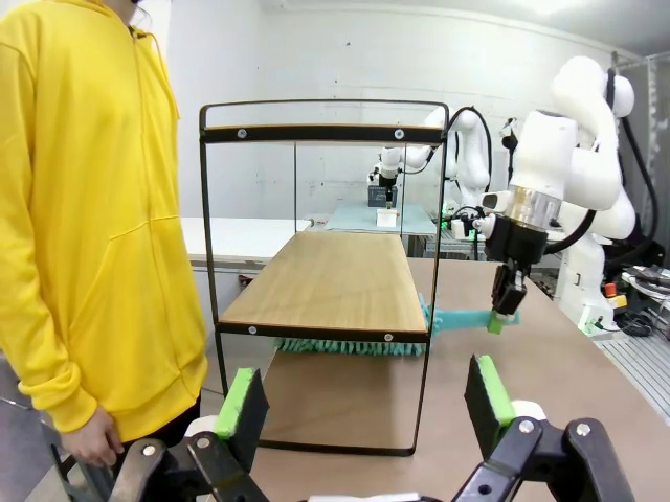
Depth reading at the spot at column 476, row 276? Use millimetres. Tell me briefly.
Depth: 974 mm.
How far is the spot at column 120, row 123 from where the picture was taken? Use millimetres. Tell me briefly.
I'd estimate 419 mm.
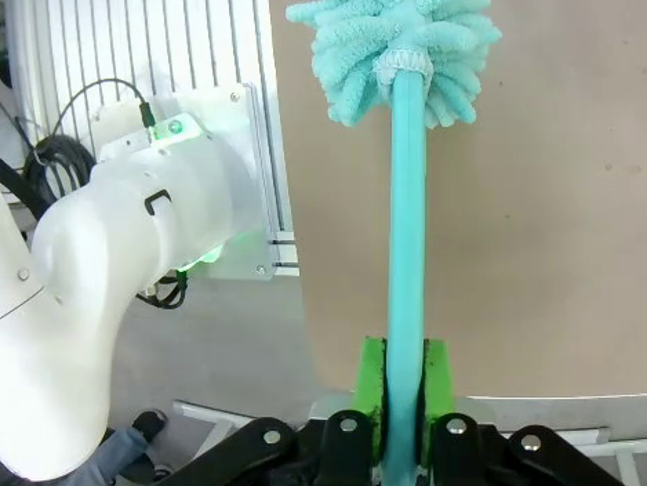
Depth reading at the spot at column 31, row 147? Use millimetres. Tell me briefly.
Depth: 660 mm.
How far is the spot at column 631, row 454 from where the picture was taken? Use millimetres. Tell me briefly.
I'd estimate 1296 mm.
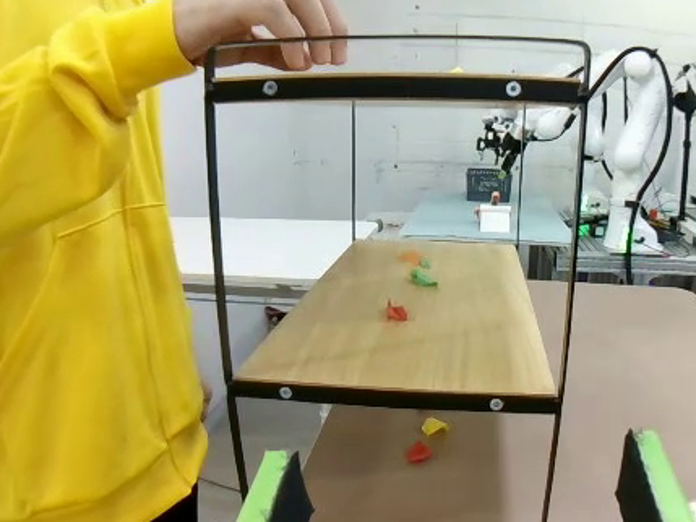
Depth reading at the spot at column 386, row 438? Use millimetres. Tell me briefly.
Depth: 581 mm.
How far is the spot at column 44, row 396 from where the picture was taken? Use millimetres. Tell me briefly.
I'd estimate 445 mm.
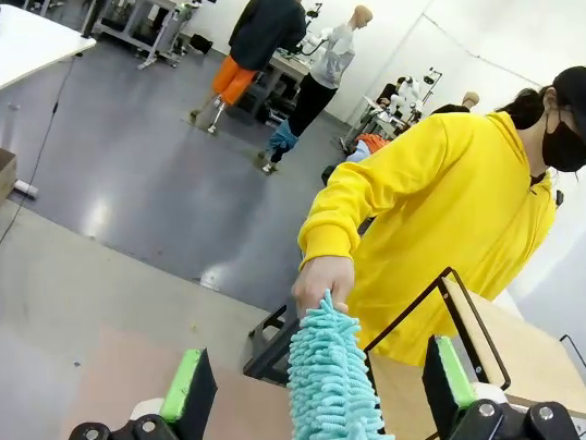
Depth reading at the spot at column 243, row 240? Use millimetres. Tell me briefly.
Depth: 2526 mm.
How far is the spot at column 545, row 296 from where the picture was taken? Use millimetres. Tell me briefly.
I'd estimate 1916 mm.
